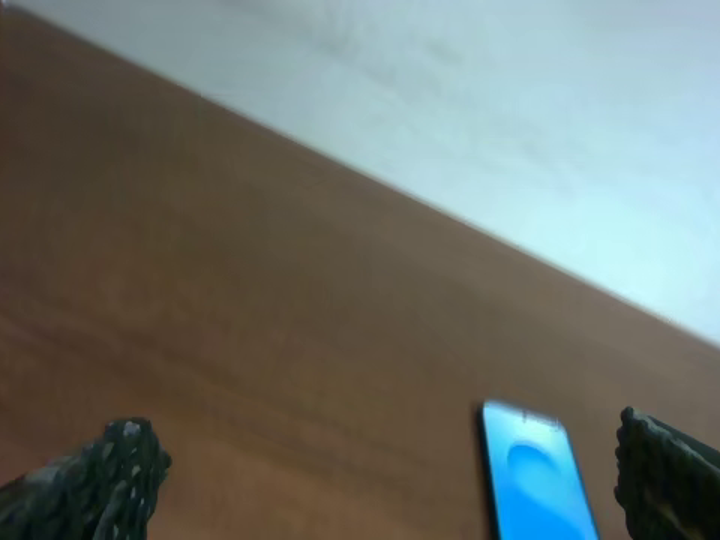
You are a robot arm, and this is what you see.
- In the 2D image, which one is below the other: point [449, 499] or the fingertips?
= point [449, 499]
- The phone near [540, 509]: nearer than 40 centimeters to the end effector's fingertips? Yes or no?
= yes
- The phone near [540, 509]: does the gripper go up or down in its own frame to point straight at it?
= down
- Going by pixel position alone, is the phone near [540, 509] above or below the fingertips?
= below
